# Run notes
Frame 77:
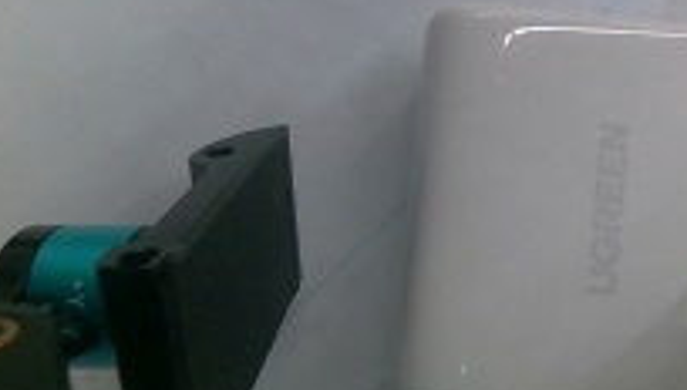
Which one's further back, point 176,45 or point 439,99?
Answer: point 176,45
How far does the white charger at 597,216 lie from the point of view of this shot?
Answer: 8.3 cm
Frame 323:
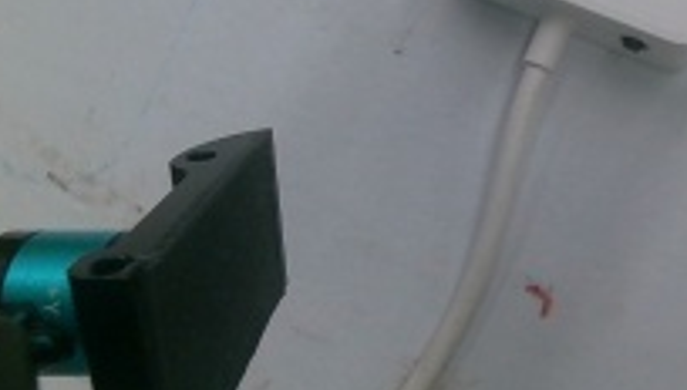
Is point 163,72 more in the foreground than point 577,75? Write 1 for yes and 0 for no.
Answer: 0
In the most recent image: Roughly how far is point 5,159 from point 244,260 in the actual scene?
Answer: 21.3 cm
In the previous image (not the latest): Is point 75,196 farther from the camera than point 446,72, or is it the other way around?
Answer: point 75,196
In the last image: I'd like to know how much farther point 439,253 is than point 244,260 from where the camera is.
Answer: 13.4 cm
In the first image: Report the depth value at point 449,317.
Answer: 8.5 cm
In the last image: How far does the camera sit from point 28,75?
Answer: 28.3 cm
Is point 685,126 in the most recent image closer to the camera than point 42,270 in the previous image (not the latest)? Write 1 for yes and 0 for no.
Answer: 0
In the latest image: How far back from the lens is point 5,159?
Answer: 28.3 cm
